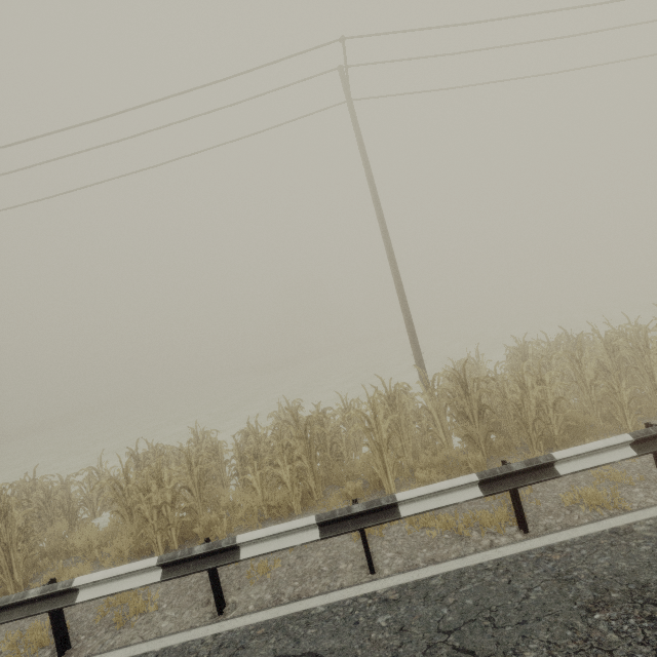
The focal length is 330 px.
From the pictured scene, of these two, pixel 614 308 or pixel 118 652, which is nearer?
pixel 118 652

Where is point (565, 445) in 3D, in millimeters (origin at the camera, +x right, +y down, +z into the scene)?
(4401, 2167, 6109)

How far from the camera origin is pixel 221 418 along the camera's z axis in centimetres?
2414

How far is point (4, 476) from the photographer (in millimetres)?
22719

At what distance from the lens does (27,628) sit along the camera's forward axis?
489cm

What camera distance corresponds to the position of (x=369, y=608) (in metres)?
3.52

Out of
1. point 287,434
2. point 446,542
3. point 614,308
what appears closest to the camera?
point 446,542

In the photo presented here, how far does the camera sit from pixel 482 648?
2783 mm

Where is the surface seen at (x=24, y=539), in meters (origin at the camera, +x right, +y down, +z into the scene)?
(-6.22, 4.31, 6.71)

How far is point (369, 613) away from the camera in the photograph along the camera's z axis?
345 cm

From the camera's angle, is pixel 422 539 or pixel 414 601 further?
pixel 422 539

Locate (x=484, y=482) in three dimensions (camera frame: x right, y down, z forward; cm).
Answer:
(194, 192, 409)

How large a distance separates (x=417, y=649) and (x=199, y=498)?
17.4ft

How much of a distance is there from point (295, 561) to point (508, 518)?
3.11 meters

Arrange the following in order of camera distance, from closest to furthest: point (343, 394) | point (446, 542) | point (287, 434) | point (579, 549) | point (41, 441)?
1. point (579, 549)
2. point (446, 542)
3. point (287, 434)
4. point (343, 394)
5. point (41, 441)

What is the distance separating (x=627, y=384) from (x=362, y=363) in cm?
2981

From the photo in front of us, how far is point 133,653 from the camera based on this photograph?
147 inches

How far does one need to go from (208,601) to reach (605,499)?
559 centimetres

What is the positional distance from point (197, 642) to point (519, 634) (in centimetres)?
333

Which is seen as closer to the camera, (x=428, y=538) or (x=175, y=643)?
(x=175, y=643)

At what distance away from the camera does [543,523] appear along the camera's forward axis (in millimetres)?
4340
